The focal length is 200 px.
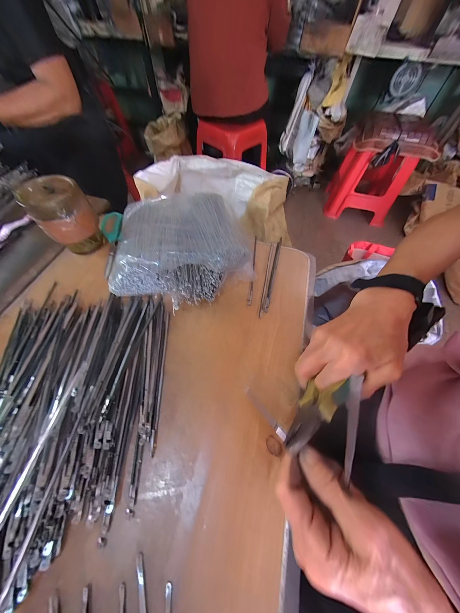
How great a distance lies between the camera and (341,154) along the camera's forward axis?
5.226 feet

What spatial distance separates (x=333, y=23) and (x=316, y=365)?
1.692 metres

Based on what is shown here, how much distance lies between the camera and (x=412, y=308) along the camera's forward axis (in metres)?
0.217

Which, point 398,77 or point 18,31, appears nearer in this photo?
point 18,31

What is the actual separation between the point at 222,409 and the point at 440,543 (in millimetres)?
245

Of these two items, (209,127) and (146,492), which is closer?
(146,492)

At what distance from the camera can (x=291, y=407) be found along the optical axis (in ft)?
0.843

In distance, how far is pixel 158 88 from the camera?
1.467m

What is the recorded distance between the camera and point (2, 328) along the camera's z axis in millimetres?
310

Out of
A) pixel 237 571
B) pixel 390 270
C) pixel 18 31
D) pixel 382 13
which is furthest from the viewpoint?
pixel 382 13

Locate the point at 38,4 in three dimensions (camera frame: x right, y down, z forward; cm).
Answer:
(-43.8, -68.9, 45.3)

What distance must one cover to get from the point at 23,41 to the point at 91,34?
1.177 m

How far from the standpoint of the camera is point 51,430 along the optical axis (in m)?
0.208

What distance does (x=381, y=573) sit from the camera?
12.6 cm

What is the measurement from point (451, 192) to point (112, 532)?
204.4 cm

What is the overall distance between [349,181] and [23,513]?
5.783 ft

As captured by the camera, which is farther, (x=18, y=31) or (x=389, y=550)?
(x=18, y=31)

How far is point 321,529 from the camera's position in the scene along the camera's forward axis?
0.467 ft

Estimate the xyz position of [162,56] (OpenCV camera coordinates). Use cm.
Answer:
(-46.0, -171.2, 135.9)

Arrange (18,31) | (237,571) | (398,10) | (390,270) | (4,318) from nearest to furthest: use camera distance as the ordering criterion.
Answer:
(237,571), (390,270), (4,318), (18,31), (398,10)

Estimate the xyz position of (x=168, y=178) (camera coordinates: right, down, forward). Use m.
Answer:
(-0.144, -0.299, 0.464)

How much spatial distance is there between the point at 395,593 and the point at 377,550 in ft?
0.066

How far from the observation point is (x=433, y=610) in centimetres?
12.1
